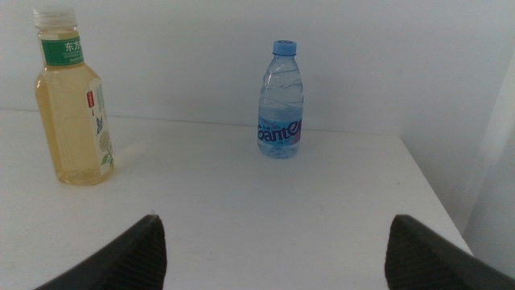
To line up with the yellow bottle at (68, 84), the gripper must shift left.
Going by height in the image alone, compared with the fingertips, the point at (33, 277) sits lower.
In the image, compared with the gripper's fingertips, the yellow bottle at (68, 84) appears higher.
